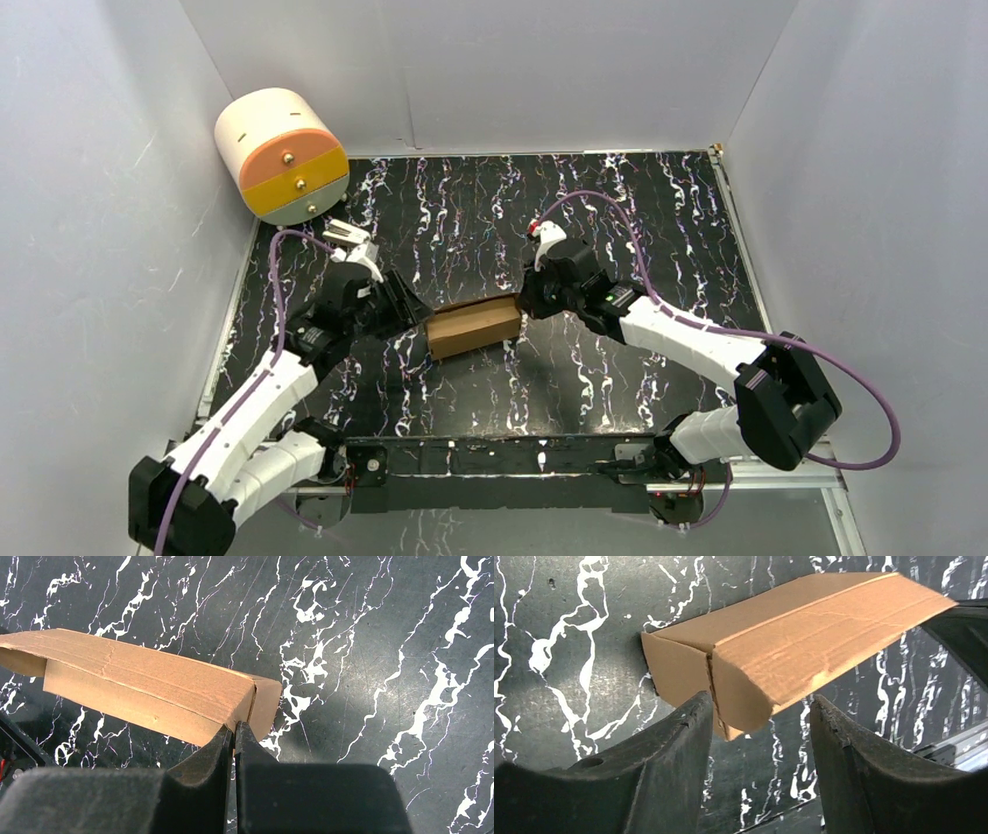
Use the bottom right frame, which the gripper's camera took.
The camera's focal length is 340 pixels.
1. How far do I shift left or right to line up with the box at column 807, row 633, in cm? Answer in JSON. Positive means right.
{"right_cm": 2.7}
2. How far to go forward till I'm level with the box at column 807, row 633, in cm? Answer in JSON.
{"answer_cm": 5.3}
